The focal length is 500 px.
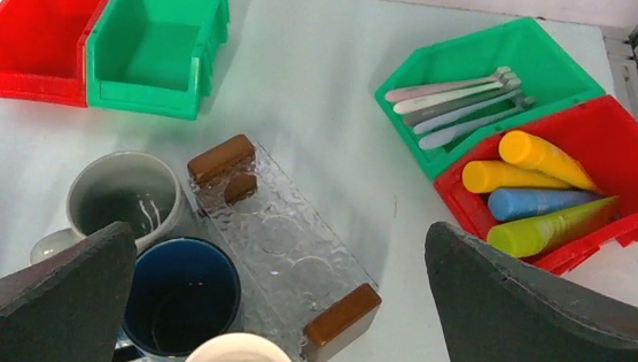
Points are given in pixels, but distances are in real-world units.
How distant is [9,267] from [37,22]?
0.30 metres

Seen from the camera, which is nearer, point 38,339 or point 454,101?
point 38,339

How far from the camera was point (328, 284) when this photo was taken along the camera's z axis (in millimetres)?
375

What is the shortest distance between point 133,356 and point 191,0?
41.2 cm

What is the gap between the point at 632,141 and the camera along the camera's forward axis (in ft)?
1.48

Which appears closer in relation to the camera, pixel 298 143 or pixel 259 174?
pixel 259 174

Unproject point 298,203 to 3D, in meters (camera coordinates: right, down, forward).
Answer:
(-0.017, 0.019, 0.412)

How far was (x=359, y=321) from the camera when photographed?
1.171 ft

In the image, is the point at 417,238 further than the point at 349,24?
No

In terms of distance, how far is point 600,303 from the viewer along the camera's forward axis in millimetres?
90

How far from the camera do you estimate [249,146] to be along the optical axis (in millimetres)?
426

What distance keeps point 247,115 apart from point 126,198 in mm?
170

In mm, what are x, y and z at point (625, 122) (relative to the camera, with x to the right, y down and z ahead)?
(269, -52, 453)

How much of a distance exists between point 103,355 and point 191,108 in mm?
401

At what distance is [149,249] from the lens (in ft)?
1.17

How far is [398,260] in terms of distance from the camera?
0.46 m

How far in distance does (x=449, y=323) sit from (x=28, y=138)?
52.1 cm

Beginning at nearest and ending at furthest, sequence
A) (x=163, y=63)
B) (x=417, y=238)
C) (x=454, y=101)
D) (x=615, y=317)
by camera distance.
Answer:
(x=615, y=317)
(x=417, y=238)
(x=454, y=101)
(x=163, y=63)

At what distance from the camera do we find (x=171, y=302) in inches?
16.03

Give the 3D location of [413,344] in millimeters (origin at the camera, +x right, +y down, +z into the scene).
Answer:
(78, 136, 421)

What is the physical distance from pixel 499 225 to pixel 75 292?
1.175 feet

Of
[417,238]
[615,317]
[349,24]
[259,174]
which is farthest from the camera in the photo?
[349,24]

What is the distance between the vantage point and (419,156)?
48.5 cm
